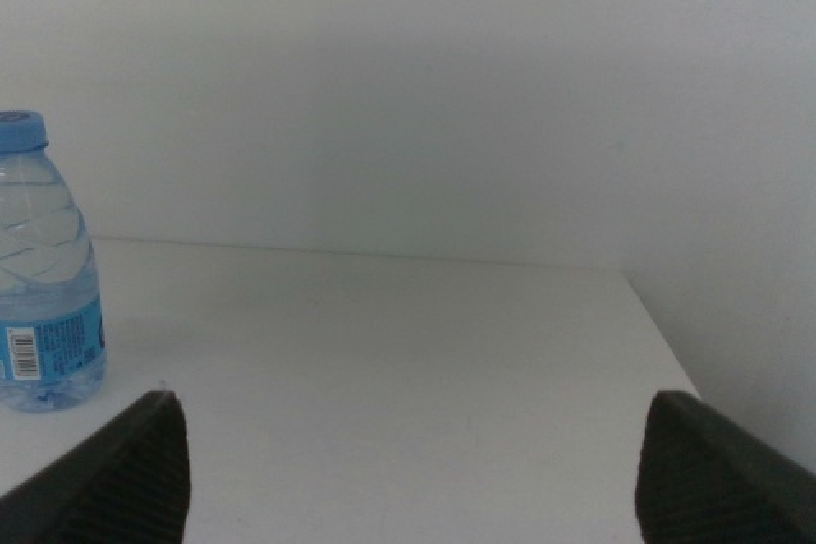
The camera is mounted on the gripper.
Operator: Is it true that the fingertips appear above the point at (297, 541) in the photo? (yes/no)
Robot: yes
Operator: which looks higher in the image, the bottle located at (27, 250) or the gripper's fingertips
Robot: the bottle located at (27, 250)
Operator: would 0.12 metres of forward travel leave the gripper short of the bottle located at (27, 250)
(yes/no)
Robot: yes
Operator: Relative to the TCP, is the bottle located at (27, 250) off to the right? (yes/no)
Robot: no
